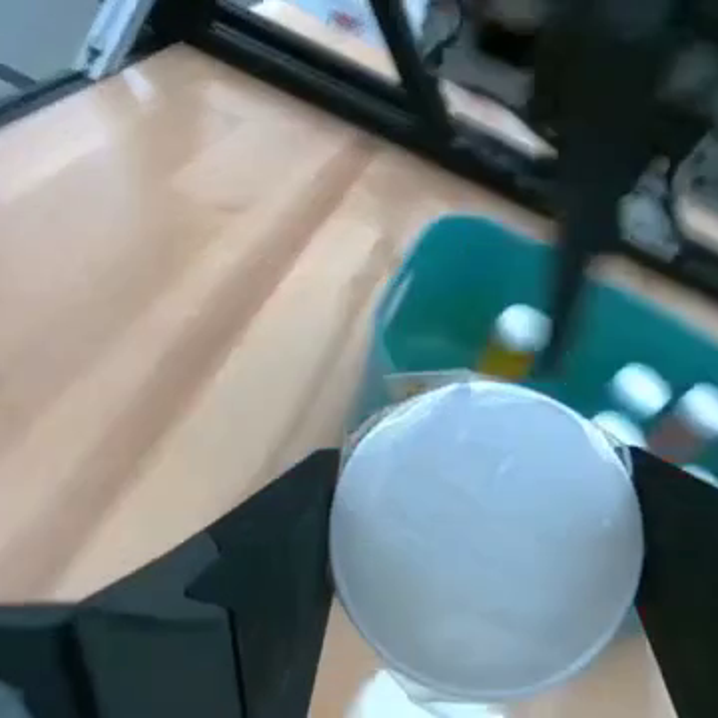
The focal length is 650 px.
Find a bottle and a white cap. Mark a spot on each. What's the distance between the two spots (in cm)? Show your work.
Bottle: at (701, 417), depth ~ 31.4 cm
White cap: at (639, 387), depth ~ 30.6 cm
Offset in the image plane ~ 3.7 cm
Depth offset = 31.4 - 30.6 = 0.8 cm
Total distance = sqrt(offset in the image plane**2 + depth offset**2) = sqrt(3.7**2 + 0.8**2) = 3.8 cm
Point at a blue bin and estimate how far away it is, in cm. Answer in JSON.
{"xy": [475, 268], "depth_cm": 34.4}
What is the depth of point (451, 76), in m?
0.663
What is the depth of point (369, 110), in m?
0.520
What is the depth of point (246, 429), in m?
0.288
